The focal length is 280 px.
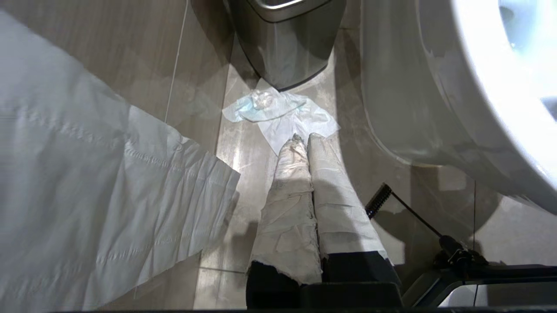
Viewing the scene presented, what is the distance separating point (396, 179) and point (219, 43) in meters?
0.509

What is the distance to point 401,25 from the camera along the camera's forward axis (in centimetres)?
45.3

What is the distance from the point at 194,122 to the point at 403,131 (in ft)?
1.383

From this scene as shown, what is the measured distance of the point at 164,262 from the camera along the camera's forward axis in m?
0.214

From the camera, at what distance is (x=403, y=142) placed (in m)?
0.602

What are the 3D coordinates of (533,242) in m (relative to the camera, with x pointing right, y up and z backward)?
(0.605, -0.186, -0.641)

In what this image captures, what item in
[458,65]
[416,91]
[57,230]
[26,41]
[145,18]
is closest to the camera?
[26,41]

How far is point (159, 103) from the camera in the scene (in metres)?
0.385

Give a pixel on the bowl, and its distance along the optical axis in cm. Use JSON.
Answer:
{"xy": [435, 86], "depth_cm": 32.1}

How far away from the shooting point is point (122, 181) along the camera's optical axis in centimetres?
14.2

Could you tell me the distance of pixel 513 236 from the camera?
2.112 feet

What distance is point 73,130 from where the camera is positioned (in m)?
0.102

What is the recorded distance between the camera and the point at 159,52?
14.54 inches

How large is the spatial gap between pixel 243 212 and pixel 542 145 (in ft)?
1.689

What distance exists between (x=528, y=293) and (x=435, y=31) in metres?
0.376

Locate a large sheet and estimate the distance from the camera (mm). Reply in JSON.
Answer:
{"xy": [86, 182], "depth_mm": 115}

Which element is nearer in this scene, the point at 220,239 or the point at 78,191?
the point at 78,191

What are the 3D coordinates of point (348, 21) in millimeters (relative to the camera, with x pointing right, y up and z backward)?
(192, 373, -729)

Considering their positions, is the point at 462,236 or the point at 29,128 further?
the point at 462,236
